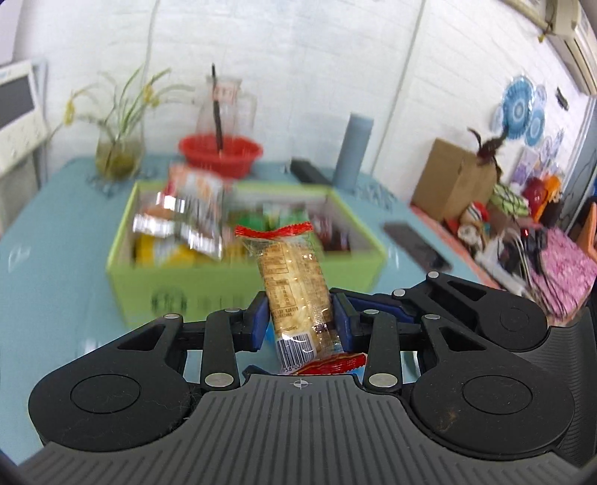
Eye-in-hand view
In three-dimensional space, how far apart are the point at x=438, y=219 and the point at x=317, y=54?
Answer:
63.2 cm
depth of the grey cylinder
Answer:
62.4 cm
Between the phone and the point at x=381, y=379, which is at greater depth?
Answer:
The phone
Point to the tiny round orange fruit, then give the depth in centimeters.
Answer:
Not in this picture
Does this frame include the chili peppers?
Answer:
No
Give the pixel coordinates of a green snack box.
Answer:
x=243, y=287
